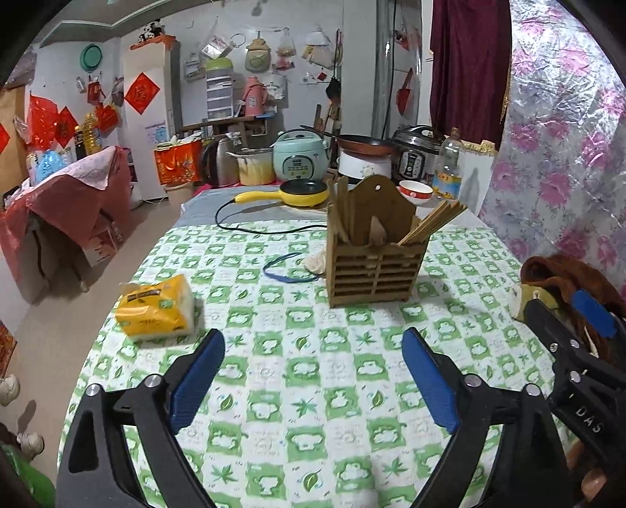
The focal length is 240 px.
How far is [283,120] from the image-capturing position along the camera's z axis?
6.745 feet

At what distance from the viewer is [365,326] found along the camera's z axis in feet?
1.162

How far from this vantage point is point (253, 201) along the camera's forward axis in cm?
72.0

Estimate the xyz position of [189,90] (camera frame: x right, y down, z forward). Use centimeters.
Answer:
(-125.4, -177.7, 169.5)

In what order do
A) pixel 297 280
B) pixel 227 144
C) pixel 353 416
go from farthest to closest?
pixel 227 144 → pixel 297 280 → pixel 353 416

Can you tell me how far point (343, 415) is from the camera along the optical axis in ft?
0.807

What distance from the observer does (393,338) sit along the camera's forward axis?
1.101ft

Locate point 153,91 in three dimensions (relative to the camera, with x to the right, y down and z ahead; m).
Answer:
(-1.473, -1.605, 1.389)

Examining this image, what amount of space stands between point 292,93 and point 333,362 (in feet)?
7.906

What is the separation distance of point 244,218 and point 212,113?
1.712 meters

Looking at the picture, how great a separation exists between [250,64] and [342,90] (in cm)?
91.9

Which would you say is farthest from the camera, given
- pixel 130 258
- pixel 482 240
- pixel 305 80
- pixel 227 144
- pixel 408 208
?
pixel 305 80

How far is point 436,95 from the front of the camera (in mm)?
817

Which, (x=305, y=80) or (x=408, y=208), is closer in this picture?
(x=408, y=208)

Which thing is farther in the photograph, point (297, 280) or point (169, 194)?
point (169, 194)

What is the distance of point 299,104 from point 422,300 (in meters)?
2.304

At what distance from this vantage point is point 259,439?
21.7cm

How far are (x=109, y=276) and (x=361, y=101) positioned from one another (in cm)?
251.0

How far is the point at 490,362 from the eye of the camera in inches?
11.09

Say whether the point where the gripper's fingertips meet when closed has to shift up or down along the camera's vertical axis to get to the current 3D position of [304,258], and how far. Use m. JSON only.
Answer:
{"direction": "up", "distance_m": 0.049}

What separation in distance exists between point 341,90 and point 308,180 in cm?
170.2

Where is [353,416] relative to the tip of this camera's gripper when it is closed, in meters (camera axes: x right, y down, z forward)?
(0.047, 0.145, 0.114)

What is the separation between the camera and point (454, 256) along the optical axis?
1.652ft

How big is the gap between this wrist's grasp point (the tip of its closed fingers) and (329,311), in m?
0.252

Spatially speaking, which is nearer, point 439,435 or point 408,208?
point 439,435

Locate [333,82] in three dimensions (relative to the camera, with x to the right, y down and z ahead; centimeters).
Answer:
(18.6, -174.4, 178.8)

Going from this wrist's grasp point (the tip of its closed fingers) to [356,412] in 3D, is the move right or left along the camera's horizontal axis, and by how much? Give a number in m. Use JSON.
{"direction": "right", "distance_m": 0.051}
